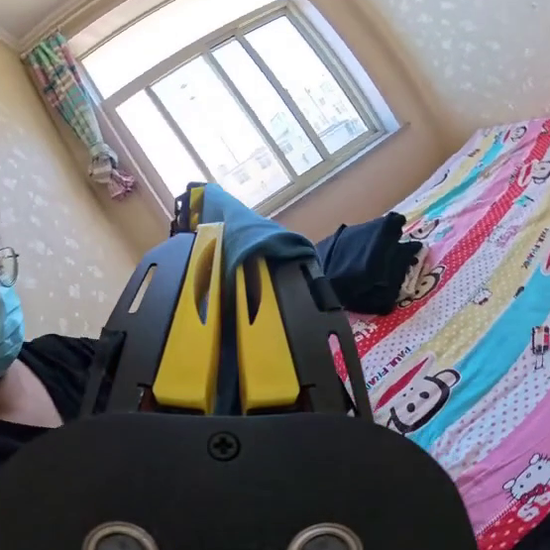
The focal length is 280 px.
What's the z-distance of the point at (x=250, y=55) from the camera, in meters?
I'd estimate 1.595 meters.
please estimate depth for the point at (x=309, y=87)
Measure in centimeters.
Depth: 175.4 centimeters.
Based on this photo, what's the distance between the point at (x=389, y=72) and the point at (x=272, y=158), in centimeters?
About 108.9 centimeters apart.
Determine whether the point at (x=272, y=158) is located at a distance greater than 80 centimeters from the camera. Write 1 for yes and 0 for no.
1
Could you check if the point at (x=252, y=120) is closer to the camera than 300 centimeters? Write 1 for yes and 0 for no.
1
